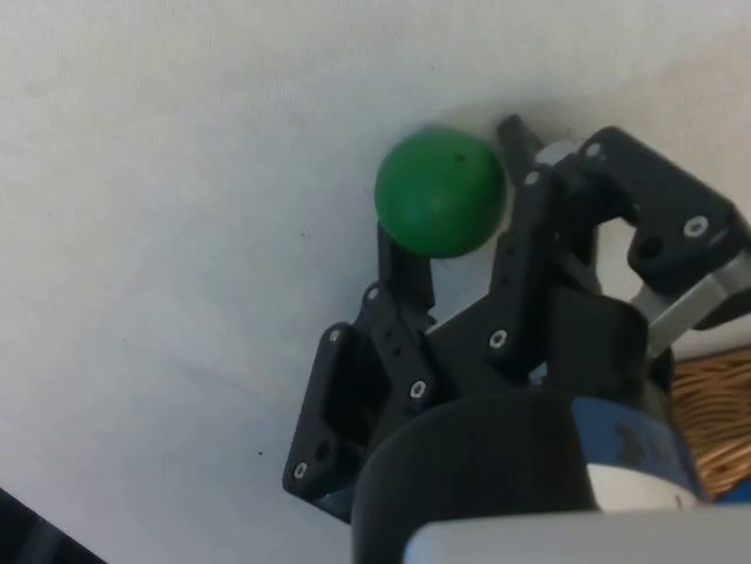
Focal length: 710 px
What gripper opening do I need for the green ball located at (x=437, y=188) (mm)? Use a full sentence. Side to side, the width of the green ball located at (x=437, y=188) is about 42 millimetres.
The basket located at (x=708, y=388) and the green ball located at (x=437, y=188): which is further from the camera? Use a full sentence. Between the green ball located at (x=437, y=188) and the basket located at (x=708, y=388), the one that lies farther from the camera is the basket.
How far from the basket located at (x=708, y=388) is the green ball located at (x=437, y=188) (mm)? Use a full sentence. The basket located at (x=708, y=388) lies at a distance from the green ball located at (x=437, y=188) of about 149 millimetres.
